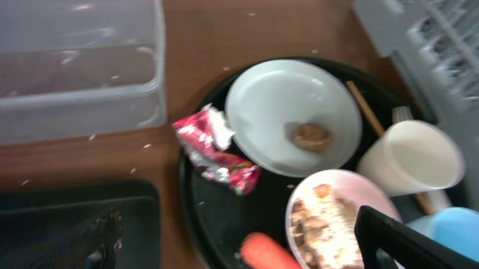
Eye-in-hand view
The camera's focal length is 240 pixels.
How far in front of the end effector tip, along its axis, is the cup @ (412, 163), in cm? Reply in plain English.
The cup @ (412, 163) lies ahead of the gripper tips, along the gripper axis, by 16.7 centimetres.

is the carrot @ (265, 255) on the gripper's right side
yes

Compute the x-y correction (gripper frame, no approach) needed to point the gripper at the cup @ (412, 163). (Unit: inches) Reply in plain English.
The in-plane displacement from the gripper axis to the cup @ (412, 163) amounts to 7.9 inches to the right and 3.2 inches down.

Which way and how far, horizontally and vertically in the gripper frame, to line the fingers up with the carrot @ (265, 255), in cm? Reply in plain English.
To center the carrot @ (265, 255) on the tool axis, the gripper moves 2.5 centimetres to the right and 13.9 centimetres down.

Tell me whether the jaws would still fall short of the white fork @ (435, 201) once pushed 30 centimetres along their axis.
no

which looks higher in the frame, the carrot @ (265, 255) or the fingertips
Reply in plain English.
The fingertips are higher in the frame.

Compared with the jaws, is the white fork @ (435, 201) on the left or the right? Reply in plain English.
From the hand's current position, the white fork @ (435, 201) is to the right.

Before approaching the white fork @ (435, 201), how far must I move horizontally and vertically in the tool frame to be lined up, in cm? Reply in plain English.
In the gripper frame, pointing the fingers straight at the white fork @ (435, 201) calls for a shift of 24.9 centimetres to the right and 14.0 centimetres down.

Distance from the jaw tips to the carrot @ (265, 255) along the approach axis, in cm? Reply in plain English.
Depth-wise, along the approach, the carrot @ (265, 255) lies in front of the fingers by 9.0 centimetres.

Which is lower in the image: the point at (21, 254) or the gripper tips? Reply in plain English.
The point at (21, 254) is lower in the image.

